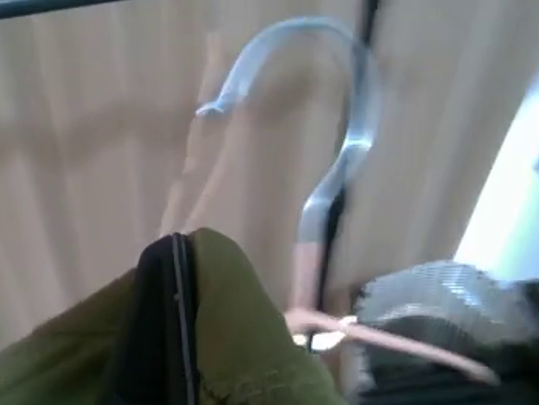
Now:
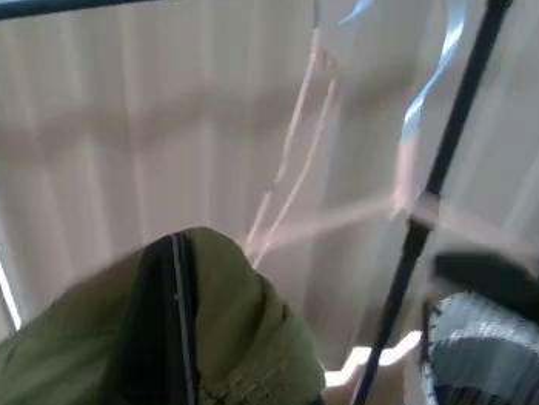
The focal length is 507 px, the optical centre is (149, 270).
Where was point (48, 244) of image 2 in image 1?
out of view
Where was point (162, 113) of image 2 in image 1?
[88, 125]
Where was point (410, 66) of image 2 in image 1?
[307, 69]
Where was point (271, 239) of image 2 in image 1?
hidden
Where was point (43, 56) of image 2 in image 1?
out of view
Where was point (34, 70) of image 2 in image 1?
out of view
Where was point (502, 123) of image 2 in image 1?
[401, 122]
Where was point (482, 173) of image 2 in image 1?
[390, 167]
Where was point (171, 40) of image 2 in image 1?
[90, 56]
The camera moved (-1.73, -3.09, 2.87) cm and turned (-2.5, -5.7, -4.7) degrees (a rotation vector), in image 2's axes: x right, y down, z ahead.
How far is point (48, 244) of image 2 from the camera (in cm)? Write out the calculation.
In image 1: out of view, so can't triangulate
Depth by eye ~ 90.2 cm
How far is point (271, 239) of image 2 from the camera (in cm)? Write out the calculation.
In image 1: hidden, so can't triangulate
Depth by eye ~ 101.3 cm
